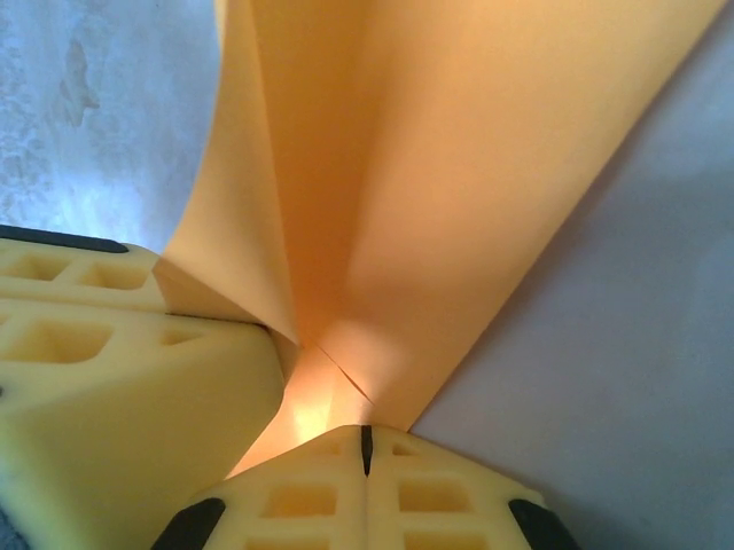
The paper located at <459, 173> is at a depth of 65 mm.
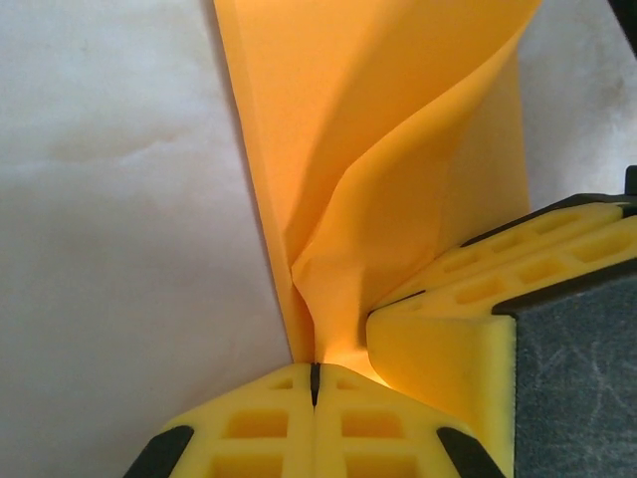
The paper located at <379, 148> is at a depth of 96 mm.
